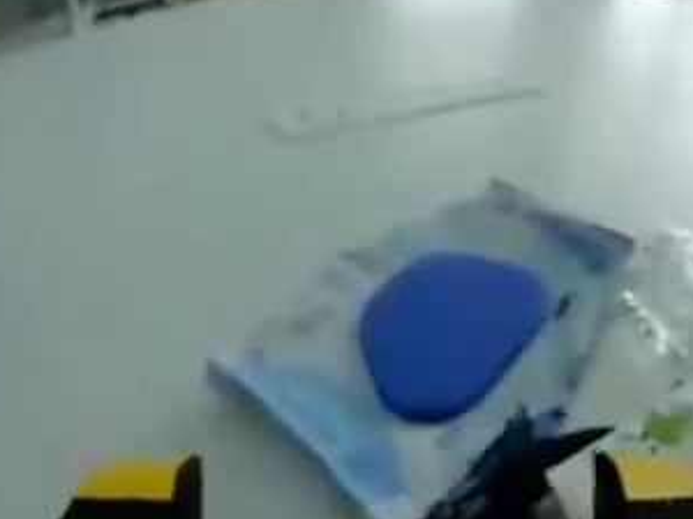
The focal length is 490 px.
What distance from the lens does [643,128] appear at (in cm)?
41.9

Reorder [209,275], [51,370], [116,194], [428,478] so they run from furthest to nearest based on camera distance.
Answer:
[116,194], [209,275], [51,370], [428,478]

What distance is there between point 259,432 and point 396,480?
0.212 ft

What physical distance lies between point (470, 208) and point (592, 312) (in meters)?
0.099

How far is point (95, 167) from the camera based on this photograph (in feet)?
1.212

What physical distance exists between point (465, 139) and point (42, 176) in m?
0.366

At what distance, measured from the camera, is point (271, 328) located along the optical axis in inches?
9.20

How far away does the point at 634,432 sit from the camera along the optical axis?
0.137 m

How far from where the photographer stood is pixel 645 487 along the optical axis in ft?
0.261

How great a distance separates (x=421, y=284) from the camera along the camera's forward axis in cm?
24.4

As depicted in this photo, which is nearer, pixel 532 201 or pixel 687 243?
pixel 687 243

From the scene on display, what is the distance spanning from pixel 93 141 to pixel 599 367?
43.8 centimetres

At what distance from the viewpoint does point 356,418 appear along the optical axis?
192 mm

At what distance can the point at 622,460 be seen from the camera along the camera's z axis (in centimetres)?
9.2

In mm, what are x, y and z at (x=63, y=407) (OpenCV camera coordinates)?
(-143, 73, 208)

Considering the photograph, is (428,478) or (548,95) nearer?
(428,478)

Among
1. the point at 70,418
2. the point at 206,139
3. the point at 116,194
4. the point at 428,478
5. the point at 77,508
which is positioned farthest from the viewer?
the point at 206,139

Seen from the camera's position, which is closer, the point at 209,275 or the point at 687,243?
the point at 687,243

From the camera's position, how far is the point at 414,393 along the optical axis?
0.659 ft

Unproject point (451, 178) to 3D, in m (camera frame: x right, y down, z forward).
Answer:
(0.075, -0.058, 0.343)

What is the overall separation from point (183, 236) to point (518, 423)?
223mm

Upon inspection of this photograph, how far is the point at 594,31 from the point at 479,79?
1.269 feet

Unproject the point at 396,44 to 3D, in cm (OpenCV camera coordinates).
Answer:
(5.7, -26.5, 56.4)
